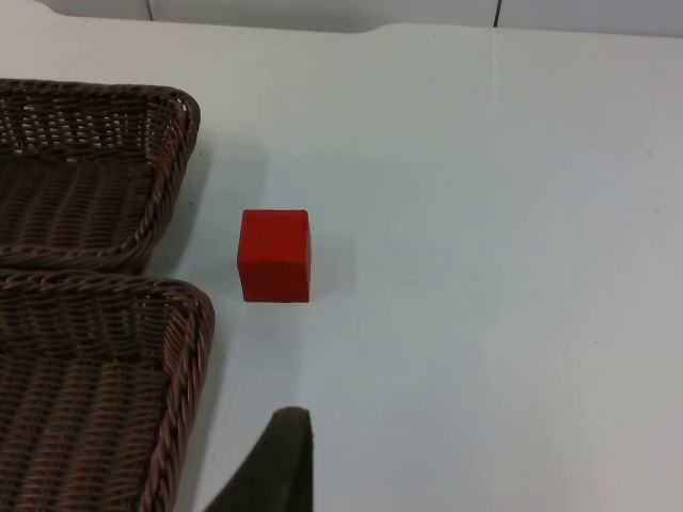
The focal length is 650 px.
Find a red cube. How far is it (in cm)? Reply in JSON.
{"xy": [273, 253], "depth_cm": 44.8}
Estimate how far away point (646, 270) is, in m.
0.501
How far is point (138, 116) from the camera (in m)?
0.543
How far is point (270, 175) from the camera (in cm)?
57.3
